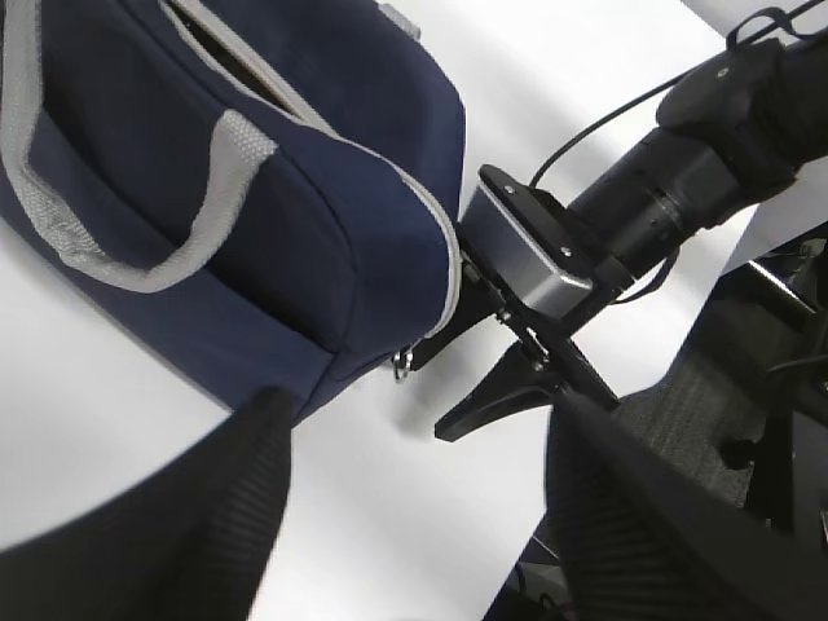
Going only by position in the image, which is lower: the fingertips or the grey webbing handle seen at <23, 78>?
In the image, the fingertips appear lower than the grey webbing handle seen at <23, 78>.
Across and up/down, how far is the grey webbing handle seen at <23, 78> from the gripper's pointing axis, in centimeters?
In the gripper's own frame, pointing the fingers straight at the grey webbing handle seen at <23, 78> calls for a shift of 12.9 cm left and 6.2 cm up.
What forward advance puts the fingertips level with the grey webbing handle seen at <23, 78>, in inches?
The along-axis distance from the fingertips to the grey webbing handle seen at <23, 78> works out to 4.6 in.
